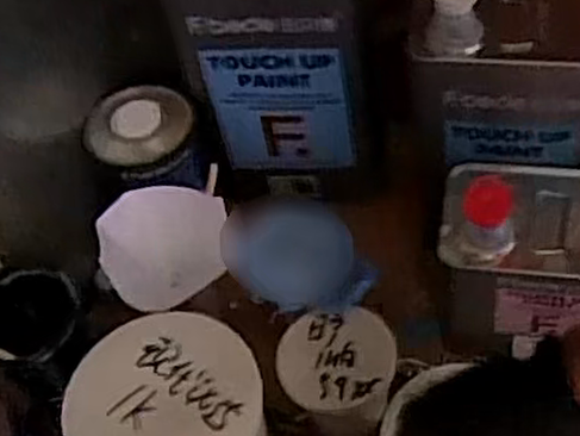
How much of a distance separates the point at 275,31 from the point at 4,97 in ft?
0.857

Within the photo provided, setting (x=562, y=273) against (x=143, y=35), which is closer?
(x=562, y=273)

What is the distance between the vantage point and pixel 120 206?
2.566ft

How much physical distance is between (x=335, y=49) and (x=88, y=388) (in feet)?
1.182

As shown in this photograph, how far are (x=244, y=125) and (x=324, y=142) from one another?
0.267 ft

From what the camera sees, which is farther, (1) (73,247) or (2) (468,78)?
(1) (73,247)

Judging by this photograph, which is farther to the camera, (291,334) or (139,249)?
(139,249)

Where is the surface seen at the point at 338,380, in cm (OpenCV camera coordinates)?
(4.0, 13.1, 69.0)

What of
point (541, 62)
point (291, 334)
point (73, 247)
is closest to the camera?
point (541, 62)

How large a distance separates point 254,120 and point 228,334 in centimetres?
27.4

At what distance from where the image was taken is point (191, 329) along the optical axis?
67.3 cm

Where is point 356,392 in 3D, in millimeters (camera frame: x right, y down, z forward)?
(53, 139, 680)

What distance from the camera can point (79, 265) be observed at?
3.028ft

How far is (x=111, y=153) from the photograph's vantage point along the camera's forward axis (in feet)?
2.726

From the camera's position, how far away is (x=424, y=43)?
67.8 centimetres

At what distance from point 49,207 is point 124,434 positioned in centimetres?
30.1

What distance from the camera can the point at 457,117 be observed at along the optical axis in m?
0.715

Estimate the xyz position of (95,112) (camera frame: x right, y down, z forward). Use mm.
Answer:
(-189, -103, 875)

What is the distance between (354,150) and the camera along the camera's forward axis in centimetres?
86.7

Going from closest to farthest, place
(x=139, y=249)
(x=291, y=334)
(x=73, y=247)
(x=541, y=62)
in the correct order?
1. (x=541, y=62)
2. (x=291, y=334)
3. (x=139, y=249)
4. (x=73, y=247)

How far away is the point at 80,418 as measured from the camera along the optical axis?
2.115 ft

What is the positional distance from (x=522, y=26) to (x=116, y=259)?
41.5cm

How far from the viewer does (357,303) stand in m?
0.727
